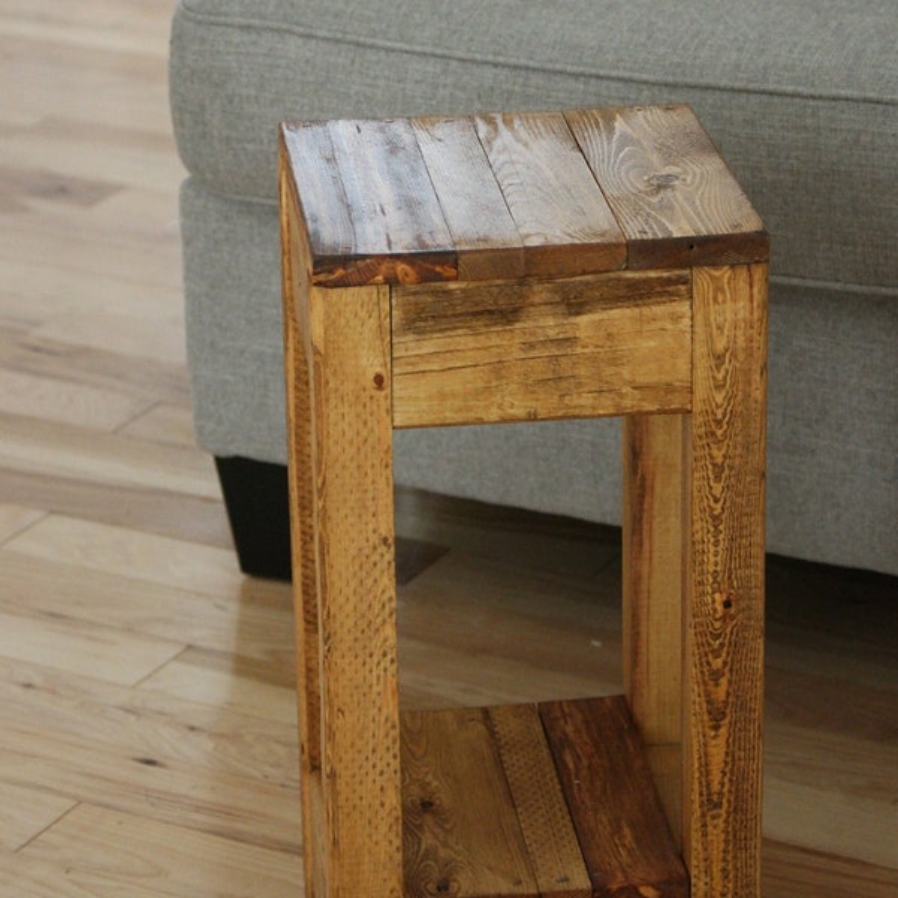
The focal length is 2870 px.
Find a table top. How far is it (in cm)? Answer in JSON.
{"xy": [515, 195], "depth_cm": 184.7}
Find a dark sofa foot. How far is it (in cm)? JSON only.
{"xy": [258, 515], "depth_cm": 255.4}
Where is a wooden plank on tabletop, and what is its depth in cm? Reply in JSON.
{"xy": [668, 187], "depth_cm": 185.2}
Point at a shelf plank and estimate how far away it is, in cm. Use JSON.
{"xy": [539, 802], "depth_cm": 203.8}
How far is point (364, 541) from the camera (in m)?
1.806
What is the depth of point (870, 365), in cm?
223.2
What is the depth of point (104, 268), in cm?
336.2
